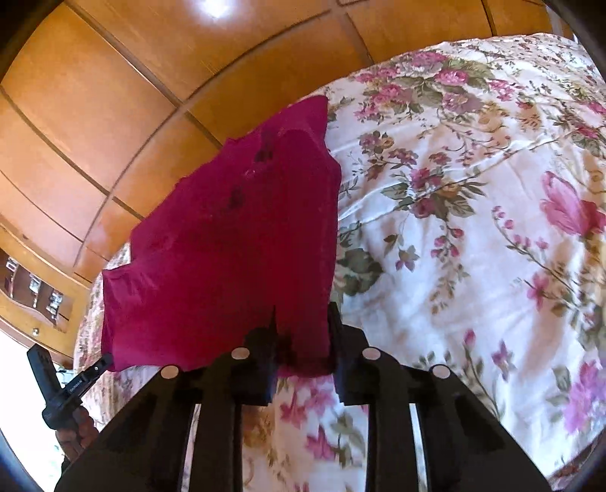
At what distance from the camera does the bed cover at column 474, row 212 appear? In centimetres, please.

12.1 cm

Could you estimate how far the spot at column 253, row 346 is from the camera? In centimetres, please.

8.3 cm

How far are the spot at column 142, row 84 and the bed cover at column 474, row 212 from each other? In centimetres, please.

59.3 cm

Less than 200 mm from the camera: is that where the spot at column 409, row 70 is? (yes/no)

no

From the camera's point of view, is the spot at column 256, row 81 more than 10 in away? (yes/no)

yes

